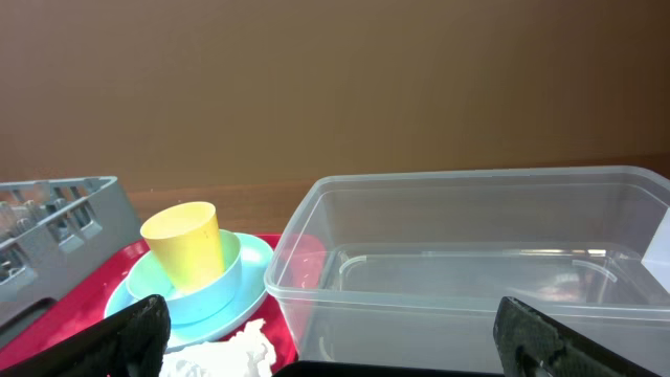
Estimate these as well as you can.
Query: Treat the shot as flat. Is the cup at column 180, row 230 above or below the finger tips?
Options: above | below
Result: above
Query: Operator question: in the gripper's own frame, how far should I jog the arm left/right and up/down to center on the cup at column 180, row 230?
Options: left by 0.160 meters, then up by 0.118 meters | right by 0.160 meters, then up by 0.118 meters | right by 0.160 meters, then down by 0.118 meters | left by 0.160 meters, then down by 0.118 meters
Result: left by 0.160 meters, then down by 0.118 meters
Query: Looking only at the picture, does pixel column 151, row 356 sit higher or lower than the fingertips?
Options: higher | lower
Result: lower
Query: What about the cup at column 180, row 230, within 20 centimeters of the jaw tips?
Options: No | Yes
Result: No
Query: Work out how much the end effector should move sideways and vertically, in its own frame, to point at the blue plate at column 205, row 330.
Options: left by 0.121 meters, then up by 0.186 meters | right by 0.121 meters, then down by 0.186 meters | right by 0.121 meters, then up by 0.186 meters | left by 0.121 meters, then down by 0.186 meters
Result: left by 0.121 meters, then down by 0.186 meters
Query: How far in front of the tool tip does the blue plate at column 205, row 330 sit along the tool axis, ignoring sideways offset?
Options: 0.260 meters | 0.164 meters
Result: 0.164 meters
